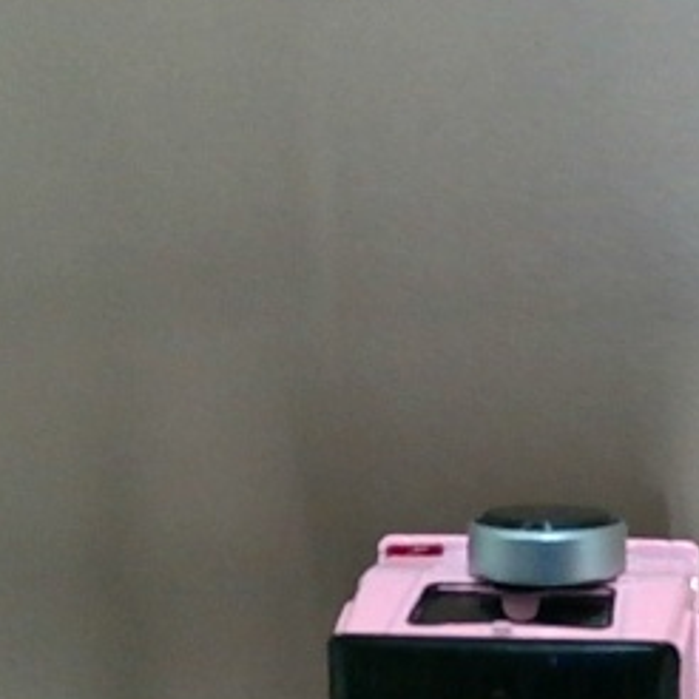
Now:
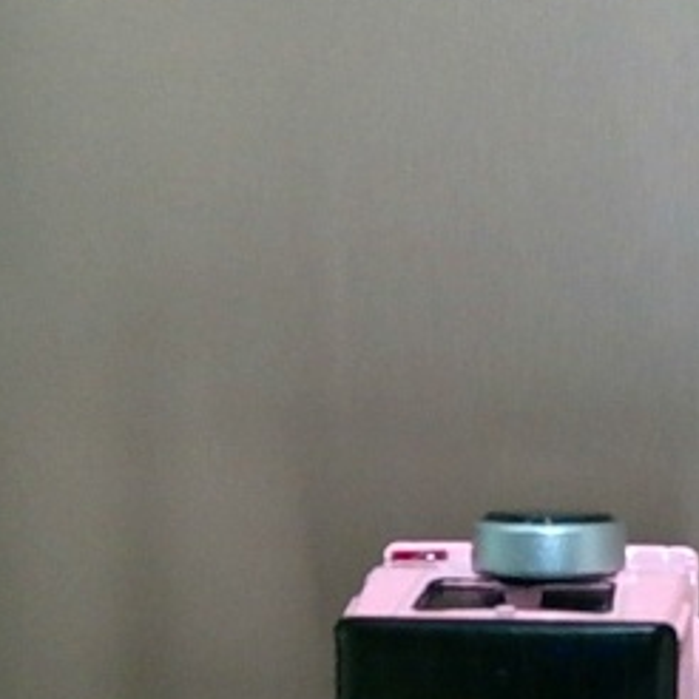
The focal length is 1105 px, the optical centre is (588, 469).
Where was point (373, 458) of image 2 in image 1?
[360, 430]
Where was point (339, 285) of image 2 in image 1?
[323, 249]
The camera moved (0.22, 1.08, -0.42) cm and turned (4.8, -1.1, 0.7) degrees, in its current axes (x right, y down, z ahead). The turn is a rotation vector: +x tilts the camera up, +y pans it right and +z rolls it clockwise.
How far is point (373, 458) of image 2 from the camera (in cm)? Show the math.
Match in image 1: (360, 430)
Lens distortion: small
Corrected for the turn = (360, 430) rotated by (-4.8, 1.1, -0.7) degrees = (382, 525)
Disparity in y = 525 − 458 = 67 px
Pixels from centre = 525 − 469 = 56 px
Depth = (focal length × move down − pixels from centre × move ahead) ÷ disparity = (1105 × 1.08 − 56 × (-0.42)) ÷ 67 = (1193.4 − (-23.52)) ÷ 67 = 1216.92 ÷ 67 = 18.2 cm
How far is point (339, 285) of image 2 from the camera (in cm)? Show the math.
Match in image 1: (323, 249)
Lens distortion: small
Corrected for the turn = (323, 249) rotated by (-4.8, 1.1, -0.7) degrees = (347, 348)
Disparity in y = 348 − 285 = 63 px
Pixels from centre = 348 − 469 = -121 px
Depth = (focal length × move down − pixels from centre × move ahead) ÷ disparity = (1105 × 1.08 − (-121) × (-0.42)) ÷ 63 = (1193.4 − 50.82) ÷ 63 = 1142.58 ÷ 63 = 18.1 cm
